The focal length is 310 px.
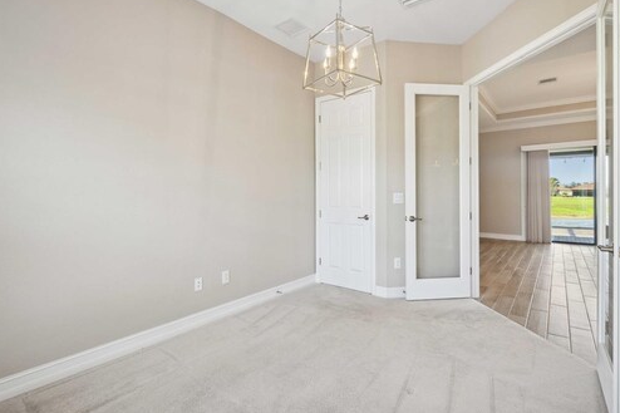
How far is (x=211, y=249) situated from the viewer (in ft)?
10.1

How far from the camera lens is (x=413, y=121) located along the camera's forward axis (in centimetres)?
350

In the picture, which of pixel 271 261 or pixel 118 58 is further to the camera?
pixel 271 261

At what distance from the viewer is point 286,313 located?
127 inches

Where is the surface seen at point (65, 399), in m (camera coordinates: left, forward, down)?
(1.48, 1.94, 1.16)

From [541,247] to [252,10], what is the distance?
24.1 ft

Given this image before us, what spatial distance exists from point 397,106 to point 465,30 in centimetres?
104

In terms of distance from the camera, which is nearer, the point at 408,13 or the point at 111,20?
the point at 111,20

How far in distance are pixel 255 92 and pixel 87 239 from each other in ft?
7.16

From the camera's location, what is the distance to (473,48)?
131 inches

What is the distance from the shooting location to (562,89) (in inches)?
210

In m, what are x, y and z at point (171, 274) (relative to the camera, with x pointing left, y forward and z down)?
(1.23, 2.78, 0.60)

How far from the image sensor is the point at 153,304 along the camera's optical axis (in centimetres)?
267

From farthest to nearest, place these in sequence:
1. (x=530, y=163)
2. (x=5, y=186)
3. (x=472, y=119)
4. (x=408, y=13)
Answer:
(x=530, y=163) → (x=472, y=119) → (x=408, y=13) → (x=5, y=186)

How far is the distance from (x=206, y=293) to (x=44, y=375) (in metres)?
1.23

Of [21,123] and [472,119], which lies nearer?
[21,123]

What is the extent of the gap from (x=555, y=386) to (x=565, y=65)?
4.43 m

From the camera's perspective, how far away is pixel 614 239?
1.50 m

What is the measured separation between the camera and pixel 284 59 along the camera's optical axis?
149 inches

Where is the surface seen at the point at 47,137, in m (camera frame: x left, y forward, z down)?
(1.76, 2.06, -0.47)

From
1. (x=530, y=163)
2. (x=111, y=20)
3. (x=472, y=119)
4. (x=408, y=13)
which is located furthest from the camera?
(x=530, y=163)

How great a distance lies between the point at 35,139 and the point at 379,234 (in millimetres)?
3233

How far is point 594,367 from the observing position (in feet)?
7.11
